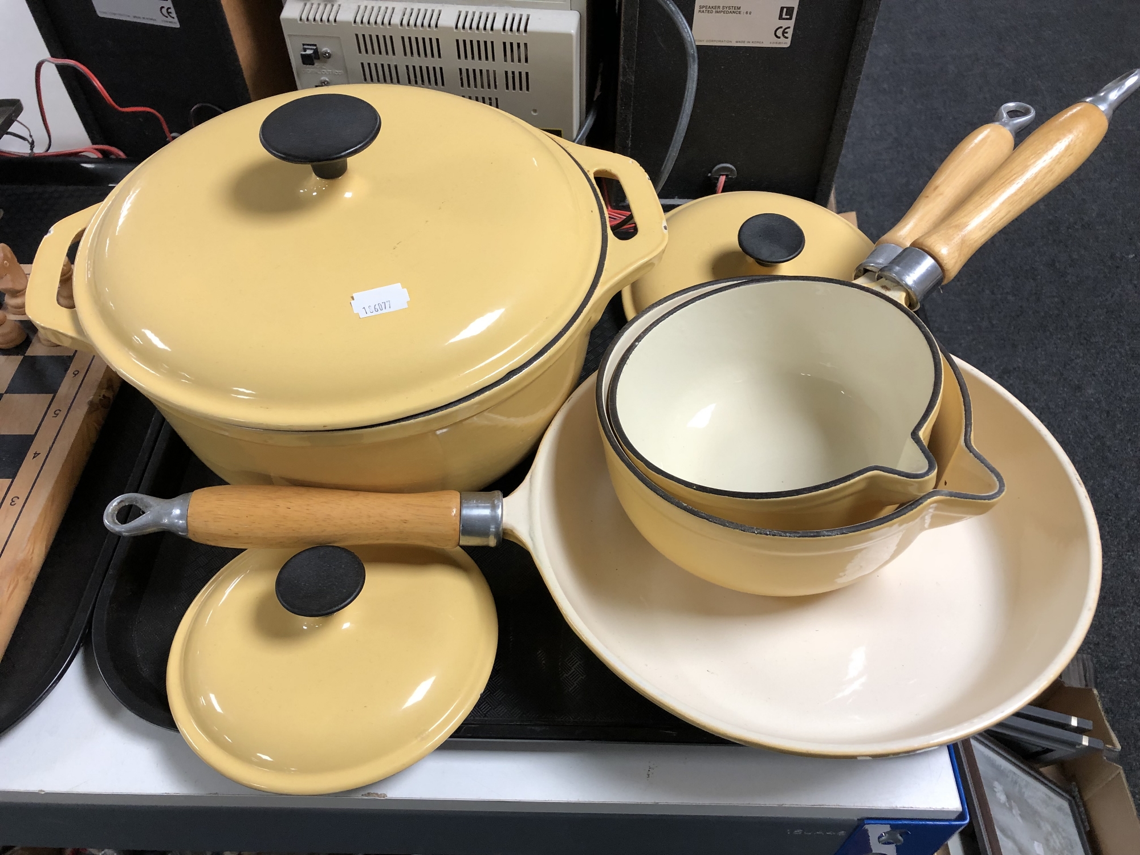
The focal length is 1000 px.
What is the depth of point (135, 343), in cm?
42.7
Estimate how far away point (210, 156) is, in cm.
46.6
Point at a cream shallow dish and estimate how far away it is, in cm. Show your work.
Pixel: (758, 645)
Opposite edges: (108, 508), (1086, 625)
Size in pixels = √((1086 − 108)² + (625 − 508)²) = 985 px
Physical size ≈ 46.4 cm
Distance from the camera = focal length × physical size / size in pixels = 1000 × 46.4 / 985 = 47.1 cm
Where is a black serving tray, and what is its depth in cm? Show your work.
Pixel: (524, 606)
Opposite edges: (109, 574), (720, 739)
Size in pixels = √((720 − 109)² + (739 − 574)²) = 633 px
Physical size ≈ 31.9 cm
Distance from the camera = focal length × physical size / size in pixels = 1000 × 31.9 / 633 = 50.4 cm
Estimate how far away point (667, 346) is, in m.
0.508
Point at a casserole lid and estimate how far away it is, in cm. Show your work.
Pixel: (340, 257)
Opposite edges: (75, 298), (599, 221)
Size in pixels = √((599 − 75)² + (298 − 221)²) = 530 px
Physical size ≈ 23.1 cm
Distance from the camera = focal length × physical size / size in pixels = 1000 × 23.1 / 530 = 43.6 cm
